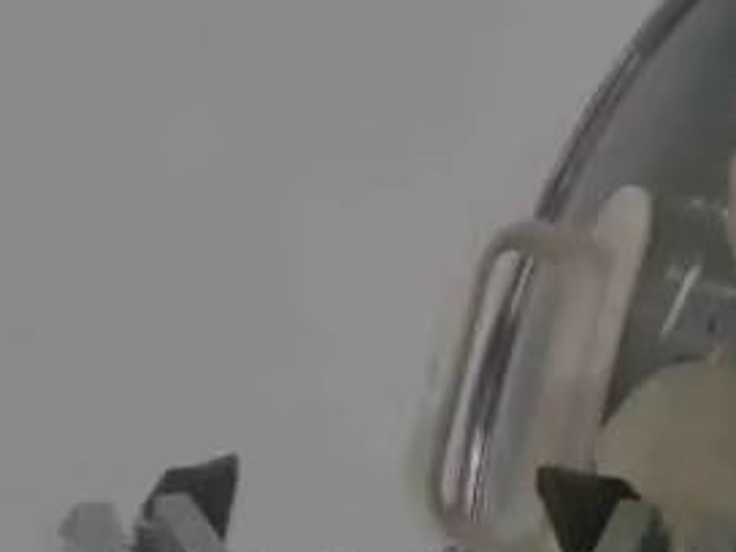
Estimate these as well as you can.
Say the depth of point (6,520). 0.540 meters
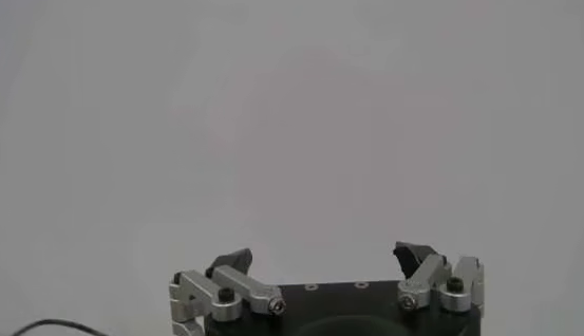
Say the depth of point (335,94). 0.352 meters
